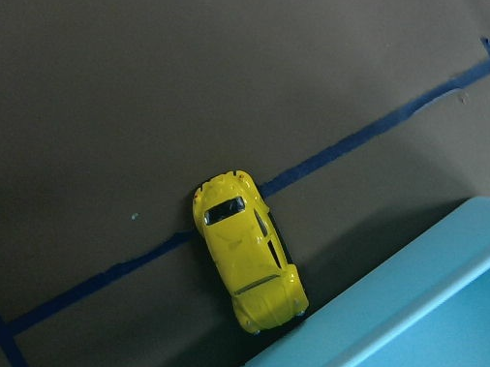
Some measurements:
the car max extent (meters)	0.101
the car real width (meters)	0.042
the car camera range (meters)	0.270
